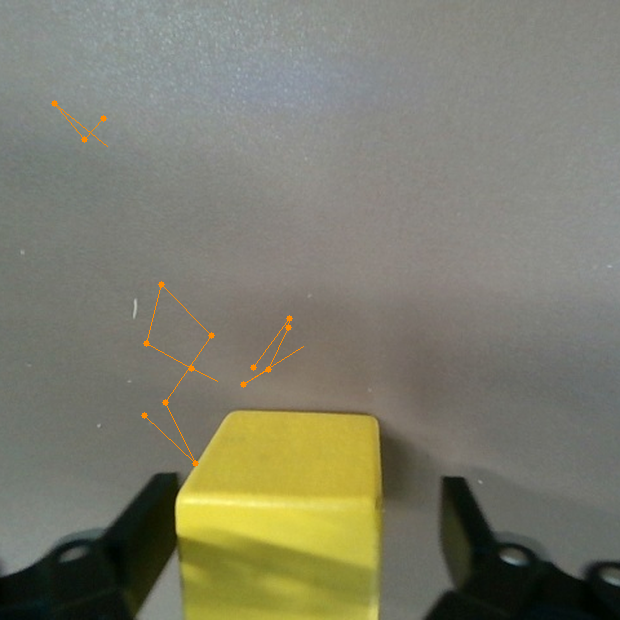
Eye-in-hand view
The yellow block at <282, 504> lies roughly 4.6 cm from the fingertips.
